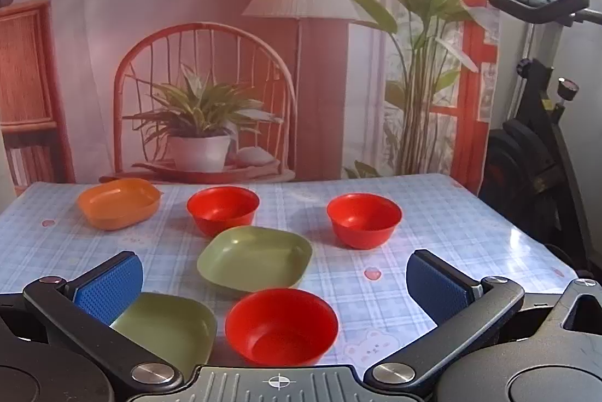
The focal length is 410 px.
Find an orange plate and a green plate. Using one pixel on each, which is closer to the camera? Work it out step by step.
Orange plate: pixel (115, 201), depth ≈ 73.7 cm
Green plate: pixel (245, 260), depth ≈ 57.9 cm
Compare the depths: 57.9 < 73.7
Answer: green plate
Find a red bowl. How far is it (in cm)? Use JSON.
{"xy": [276, 327], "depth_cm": 44.0}
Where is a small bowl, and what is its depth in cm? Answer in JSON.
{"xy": [218, 208], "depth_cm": 68.8}
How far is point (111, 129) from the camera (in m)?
0.892
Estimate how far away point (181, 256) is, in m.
0.597
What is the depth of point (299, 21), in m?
0.826
